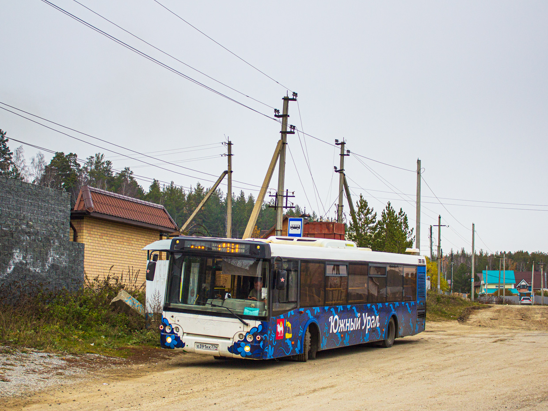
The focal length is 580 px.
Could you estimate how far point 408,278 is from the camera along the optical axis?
18316mm

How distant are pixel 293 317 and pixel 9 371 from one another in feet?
18.6

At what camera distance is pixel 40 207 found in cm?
1476

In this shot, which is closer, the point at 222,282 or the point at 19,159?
the point at 222,282

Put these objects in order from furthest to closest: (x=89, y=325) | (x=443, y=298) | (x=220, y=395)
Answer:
(x=443, y=298) > (x=89, y=325) > (x=220, y=395)

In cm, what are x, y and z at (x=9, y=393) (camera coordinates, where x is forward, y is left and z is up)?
(815, 374, -265)

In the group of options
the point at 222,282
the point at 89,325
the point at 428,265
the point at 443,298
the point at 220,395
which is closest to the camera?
the point at 220,395

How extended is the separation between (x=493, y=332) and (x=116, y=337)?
16992 millimetres

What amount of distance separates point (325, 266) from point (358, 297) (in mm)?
1951

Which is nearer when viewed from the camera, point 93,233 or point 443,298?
point 93,233

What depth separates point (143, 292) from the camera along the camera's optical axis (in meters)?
18.2

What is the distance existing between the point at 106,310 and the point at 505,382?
9.73 metres

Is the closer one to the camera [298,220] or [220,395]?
[220,395]

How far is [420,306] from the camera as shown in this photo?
19272mm

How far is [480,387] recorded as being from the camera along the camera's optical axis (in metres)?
9.83

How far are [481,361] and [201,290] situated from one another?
22.8 feet

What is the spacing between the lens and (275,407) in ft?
25.8

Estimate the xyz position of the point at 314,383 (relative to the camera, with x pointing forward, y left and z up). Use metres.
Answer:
(10.03, -0.70, -3.08)

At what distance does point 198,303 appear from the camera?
39.0 ft

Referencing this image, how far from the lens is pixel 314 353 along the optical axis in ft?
44.3

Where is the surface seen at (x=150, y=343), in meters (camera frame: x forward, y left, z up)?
(14.67, 3.14, -3.50)

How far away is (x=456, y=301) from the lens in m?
43.0

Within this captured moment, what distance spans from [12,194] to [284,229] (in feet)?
116
